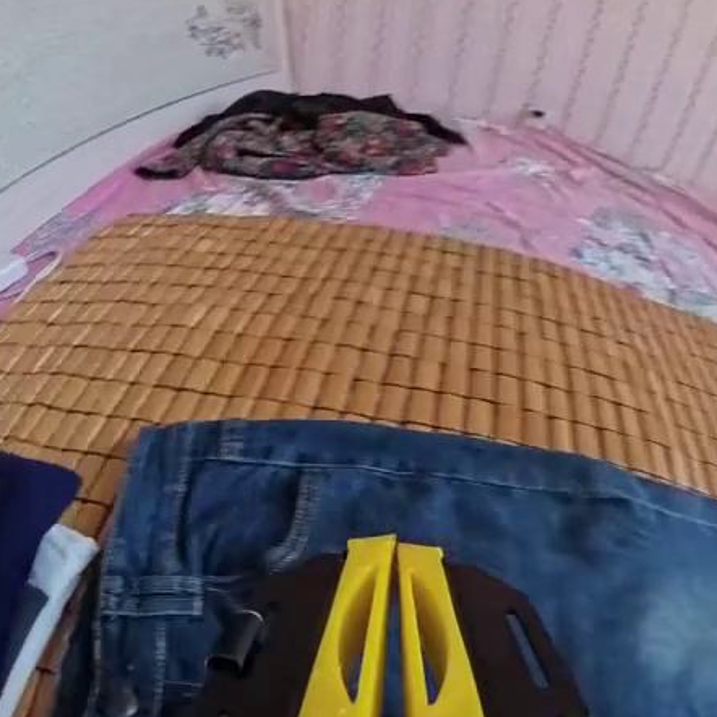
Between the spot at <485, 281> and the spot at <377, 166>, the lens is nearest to the spot at <485, 281>.
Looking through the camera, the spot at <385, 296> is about four hundred sixty-nine millimetres away.
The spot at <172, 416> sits three hundred thirty-three millimetres from the camera.
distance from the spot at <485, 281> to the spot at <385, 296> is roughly one hundred twenty-one millimetres
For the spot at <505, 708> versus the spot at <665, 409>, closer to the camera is the spot at <505, 708>.
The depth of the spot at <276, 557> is two hundred thirty-seven millimetres.
